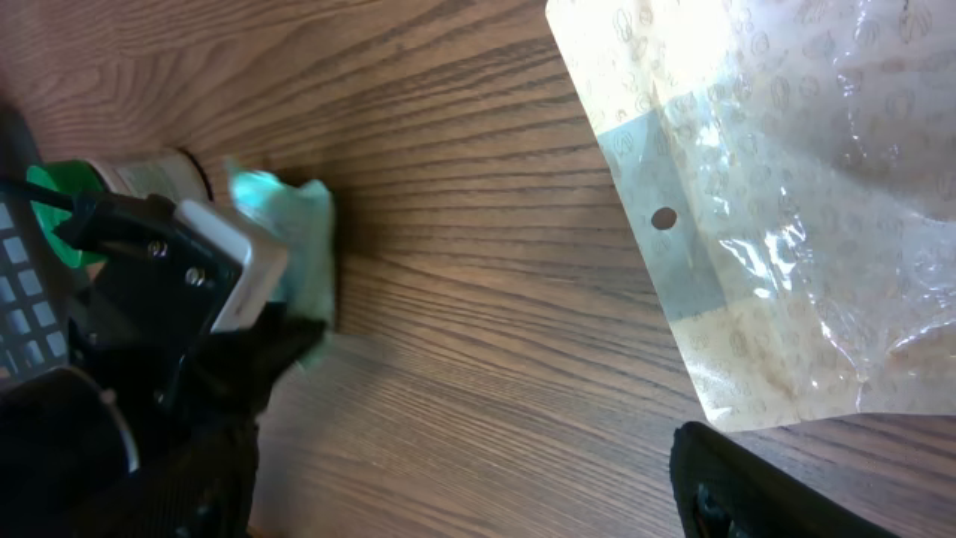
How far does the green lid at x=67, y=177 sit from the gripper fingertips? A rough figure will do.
about 32 cm
